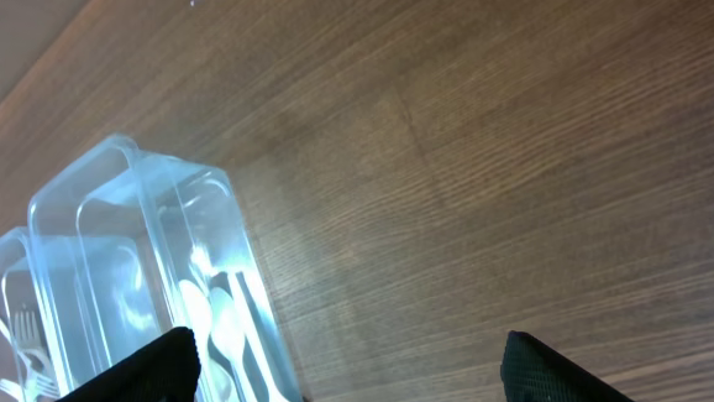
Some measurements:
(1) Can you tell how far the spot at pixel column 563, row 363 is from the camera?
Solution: About 3.0 inches.
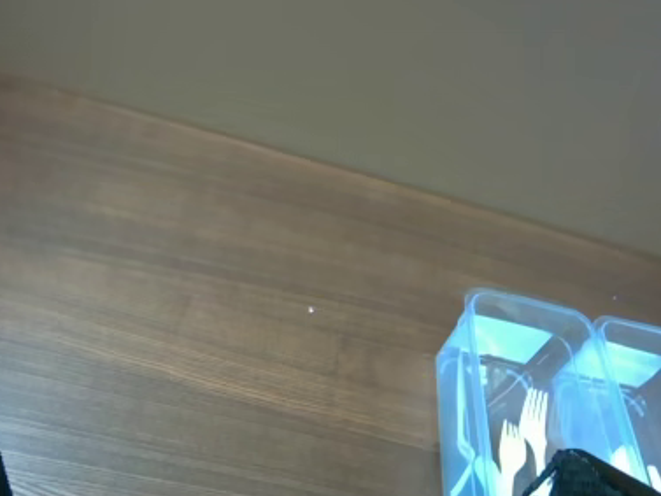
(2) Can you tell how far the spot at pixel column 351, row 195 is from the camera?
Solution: About 30.0 inches.
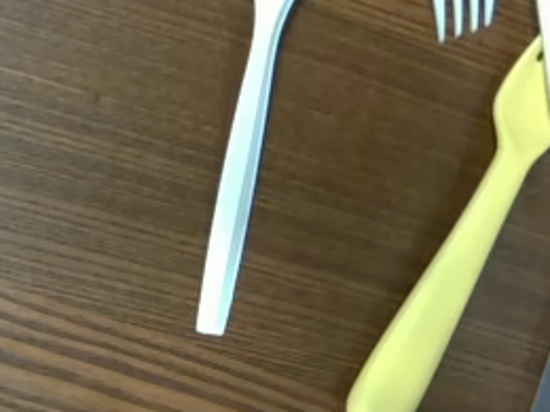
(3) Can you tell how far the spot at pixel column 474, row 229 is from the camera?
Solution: About 9.1 inches.
